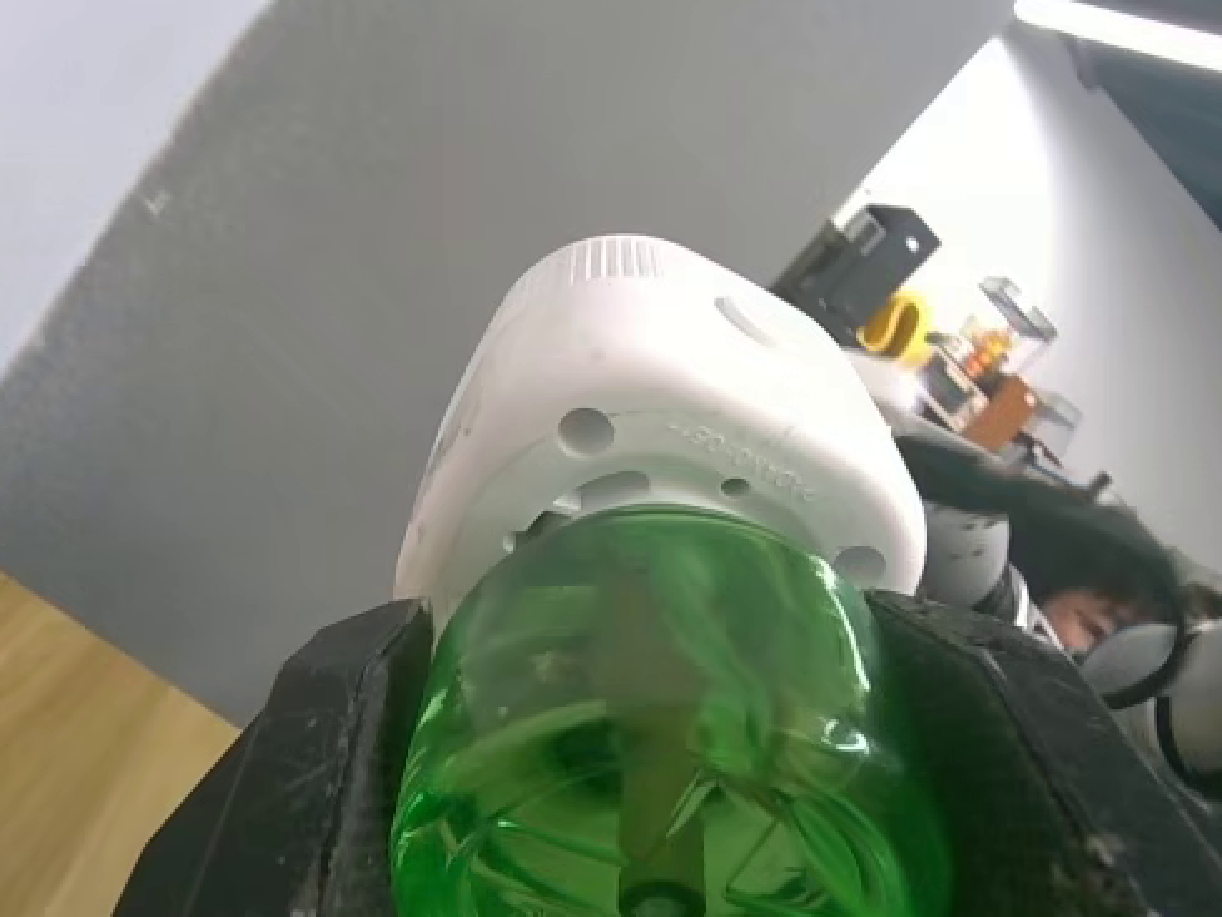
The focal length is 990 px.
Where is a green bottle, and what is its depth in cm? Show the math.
Location: (669, 845)
Opposite edges: (395, 858), (908, 721)
Apparent span = √((908 - 395)² + (858 - 721)²) = 531 px
Physical span ≈ 4.3 cm
Distance from the camera = focal length · physical span / apparent span = 990 · 4.3 / 531 = 8.0 cm
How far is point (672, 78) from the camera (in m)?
0.66
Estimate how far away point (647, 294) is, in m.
0.11
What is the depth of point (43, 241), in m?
0.55
